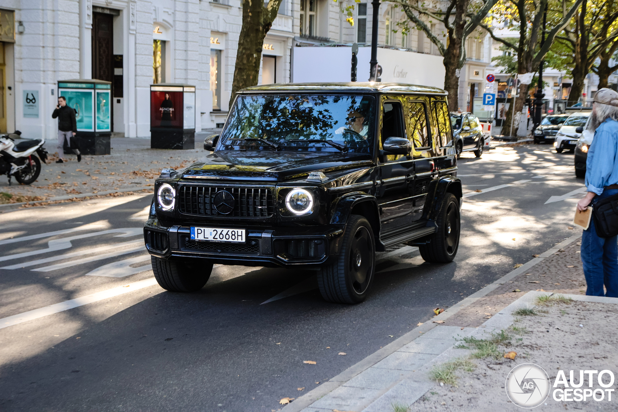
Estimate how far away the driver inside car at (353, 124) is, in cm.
699.2
